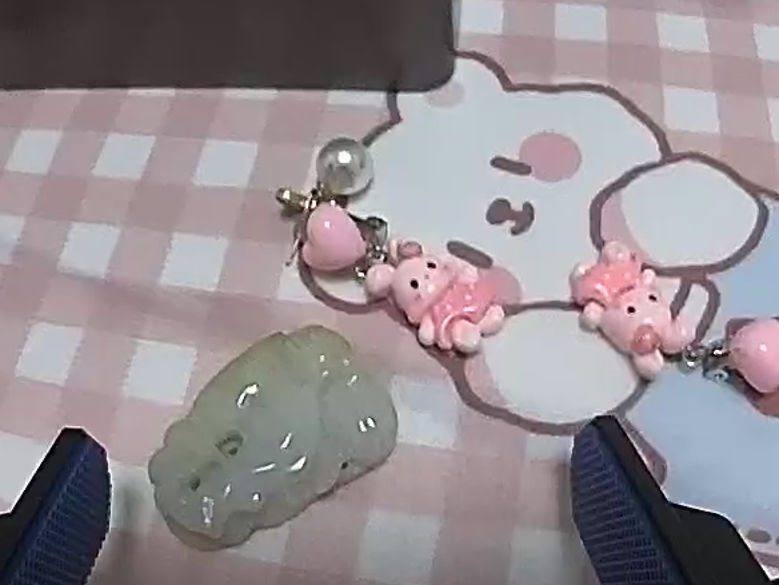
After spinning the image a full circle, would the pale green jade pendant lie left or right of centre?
Left.
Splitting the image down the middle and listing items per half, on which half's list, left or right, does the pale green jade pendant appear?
Left.
